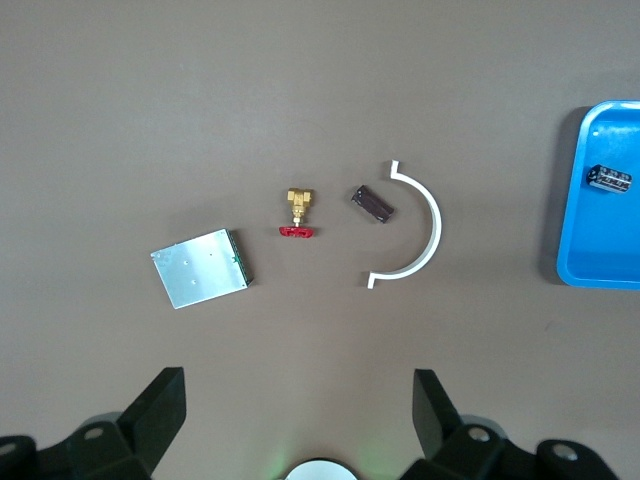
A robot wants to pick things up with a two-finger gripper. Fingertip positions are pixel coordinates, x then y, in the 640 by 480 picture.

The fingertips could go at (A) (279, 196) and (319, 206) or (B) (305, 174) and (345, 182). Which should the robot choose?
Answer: A

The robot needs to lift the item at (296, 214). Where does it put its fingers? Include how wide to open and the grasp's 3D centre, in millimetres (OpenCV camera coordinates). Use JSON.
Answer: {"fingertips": [[287, 211], [312, 213]], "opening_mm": 39, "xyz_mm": [-36, -49, 598]}

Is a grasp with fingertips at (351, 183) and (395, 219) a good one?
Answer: Yes

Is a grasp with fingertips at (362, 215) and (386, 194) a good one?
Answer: Yes

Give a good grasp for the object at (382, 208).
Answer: [[362, 215], [381, 192]]

